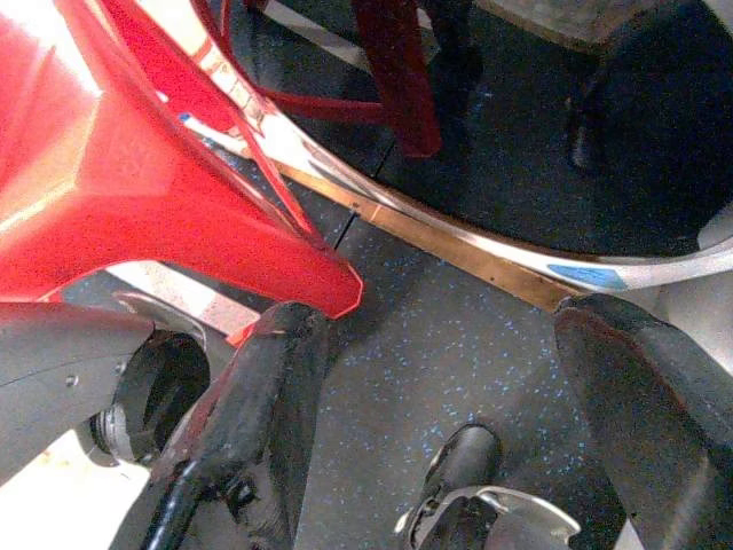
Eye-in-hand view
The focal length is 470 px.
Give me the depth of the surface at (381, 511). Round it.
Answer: Roughly 62 cm
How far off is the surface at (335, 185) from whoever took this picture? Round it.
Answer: Roughly 75 cm
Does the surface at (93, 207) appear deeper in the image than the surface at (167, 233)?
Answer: No
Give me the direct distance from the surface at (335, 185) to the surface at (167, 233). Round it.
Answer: Roughly 46 cm
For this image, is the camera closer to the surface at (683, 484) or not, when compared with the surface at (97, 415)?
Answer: Yes
